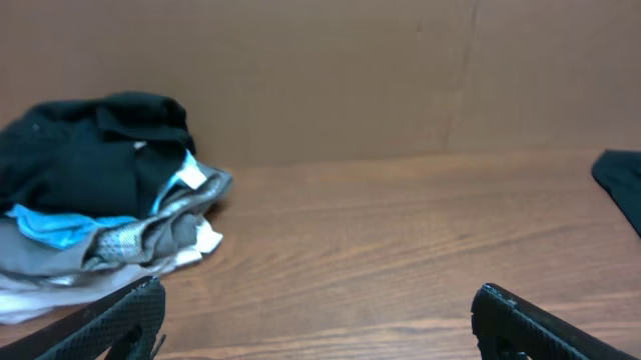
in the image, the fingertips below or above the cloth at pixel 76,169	below
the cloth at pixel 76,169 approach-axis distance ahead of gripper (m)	0.222
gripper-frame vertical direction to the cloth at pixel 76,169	down
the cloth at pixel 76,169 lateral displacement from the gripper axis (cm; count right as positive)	-24.4
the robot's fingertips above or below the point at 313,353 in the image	above
